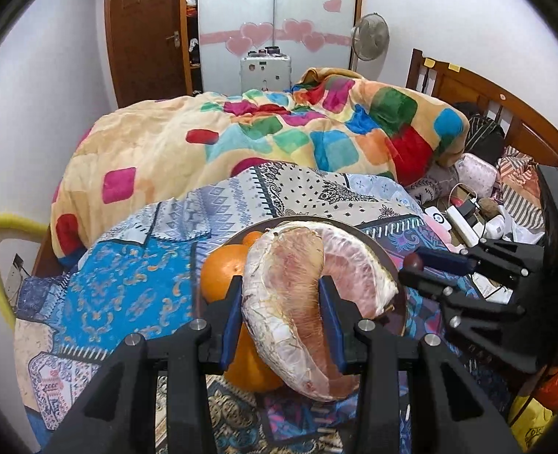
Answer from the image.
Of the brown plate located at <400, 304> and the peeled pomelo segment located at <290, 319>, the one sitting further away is the brown plate.
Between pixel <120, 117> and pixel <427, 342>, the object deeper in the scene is pixel <120, 117>.
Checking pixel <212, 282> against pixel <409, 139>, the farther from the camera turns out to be pixel <409, 139>.
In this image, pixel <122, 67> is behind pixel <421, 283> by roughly 1.343 m.
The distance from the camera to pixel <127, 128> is 0.494 m.
